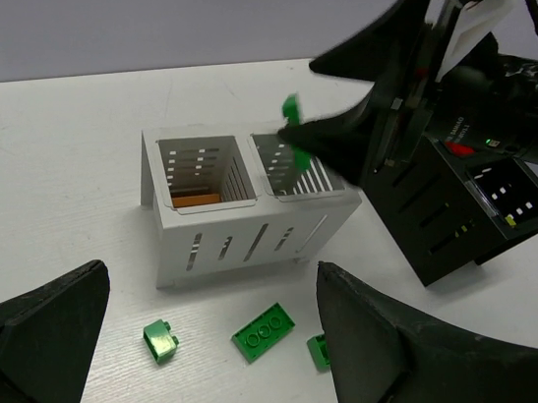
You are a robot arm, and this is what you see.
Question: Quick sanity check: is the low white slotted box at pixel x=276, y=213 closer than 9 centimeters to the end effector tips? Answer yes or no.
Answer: no

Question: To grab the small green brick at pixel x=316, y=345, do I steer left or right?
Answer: Right, judging by the image.

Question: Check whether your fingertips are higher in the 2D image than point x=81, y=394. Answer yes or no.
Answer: Yes.

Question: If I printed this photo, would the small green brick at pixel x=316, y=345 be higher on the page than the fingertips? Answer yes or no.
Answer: No.

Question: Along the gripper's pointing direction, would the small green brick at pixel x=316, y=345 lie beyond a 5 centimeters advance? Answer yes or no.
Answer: yes

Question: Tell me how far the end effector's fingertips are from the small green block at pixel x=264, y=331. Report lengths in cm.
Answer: About 27.9 centimeters straight-line.

